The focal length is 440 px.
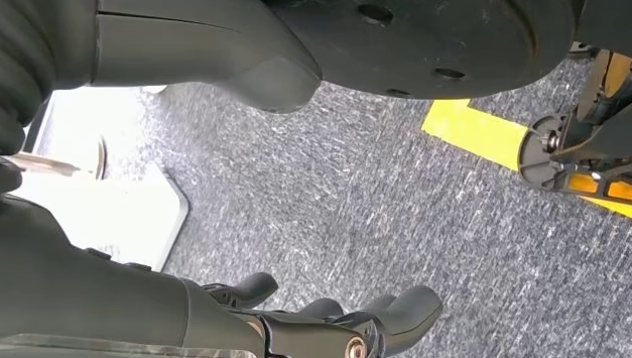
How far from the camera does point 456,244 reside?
0.694 meters

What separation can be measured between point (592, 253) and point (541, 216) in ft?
0.264

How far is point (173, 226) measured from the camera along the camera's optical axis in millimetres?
1326

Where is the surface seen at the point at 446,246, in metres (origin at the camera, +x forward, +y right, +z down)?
(0.707, 0.214, 0.111)

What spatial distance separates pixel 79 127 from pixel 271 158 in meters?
1.473

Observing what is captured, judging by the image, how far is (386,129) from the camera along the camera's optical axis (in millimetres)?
853

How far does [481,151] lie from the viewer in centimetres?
70.2

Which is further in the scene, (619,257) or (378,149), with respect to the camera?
(378,149)

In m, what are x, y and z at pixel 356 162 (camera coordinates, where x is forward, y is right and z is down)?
(0.890, 0.083, -0.032)

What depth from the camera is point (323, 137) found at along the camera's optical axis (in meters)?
0.981

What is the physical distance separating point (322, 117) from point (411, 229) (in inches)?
14.27

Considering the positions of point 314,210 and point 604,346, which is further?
point 314,210

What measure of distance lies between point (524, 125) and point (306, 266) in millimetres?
506

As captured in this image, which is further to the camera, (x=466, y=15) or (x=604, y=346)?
(x=604, y=346)

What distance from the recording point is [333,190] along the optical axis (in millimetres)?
921

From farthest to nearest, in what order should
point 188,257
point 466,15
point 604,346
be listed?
1. point 188,257
2. point 604,346
3. point 466,15

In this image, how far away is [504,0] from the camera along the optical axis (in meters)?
0.091

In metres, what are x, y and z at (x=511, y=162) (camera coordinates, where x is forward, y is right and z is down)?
(0.661, 0.300, -0.024)

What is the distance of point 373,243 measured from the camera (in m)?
0.813

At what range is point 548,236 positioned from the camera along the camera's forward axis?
23.54 inches

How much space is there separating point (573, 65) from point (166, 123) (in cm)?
132.3

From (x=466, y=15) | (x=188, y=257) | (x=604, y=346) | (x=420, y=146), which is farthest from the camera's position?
(x=188, y=257)

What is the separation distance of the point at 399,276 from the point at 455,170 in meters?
0.207
